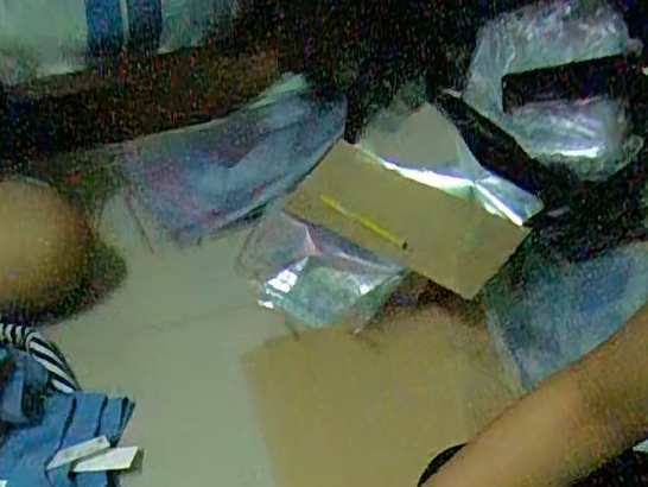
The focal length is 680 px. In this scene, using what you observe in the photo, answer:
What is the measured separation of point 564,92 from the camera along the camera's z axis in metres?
0.768

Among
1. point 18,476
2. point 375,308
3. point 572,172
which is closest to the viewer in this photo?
point 18,476

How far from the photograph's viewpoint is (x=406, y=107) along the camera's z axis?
74.4cm

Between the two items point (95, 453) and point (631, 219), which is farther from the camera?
point (631, 219)

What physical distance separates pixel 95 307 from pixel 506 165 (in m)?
0.519

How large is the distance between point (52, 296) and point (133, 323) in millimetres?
102

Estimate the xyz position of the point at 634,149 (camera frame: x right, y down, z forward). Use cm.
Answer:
(36.8, -11.2, 80.4)

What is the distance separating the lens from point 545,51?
2.491 feet

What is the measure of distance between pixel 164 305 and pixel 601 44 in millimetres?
601

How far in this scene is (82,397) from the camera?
0.691 meters

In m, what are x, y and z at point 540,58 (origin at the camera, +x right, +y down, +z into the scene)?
(0.241, -0.205, 0.753)

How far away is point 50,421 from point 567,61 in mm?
670

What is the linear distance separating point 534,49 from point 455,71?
0.292 ft

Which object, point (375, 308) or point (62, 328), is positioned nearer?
point (375, 308)

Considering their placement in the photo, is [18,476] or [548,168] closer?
[18,476]

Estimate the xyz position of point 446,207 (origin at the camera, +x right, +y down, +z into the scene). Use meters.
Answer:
(0.135, -0.040, 0.747)

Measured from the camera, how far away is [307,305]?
2.332 feet

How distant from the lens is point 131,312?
32.91 inches

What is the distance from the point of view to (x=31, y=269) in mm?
792

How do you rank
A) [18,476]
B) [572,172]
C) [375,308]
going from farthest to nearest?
[572,172] → [375,308] → [18,476]

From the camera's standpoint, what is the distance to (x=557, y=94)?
2.508ft

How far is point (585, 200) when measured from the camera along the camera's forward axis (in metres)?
0.806

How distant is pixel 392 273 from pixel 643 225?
1.135ft
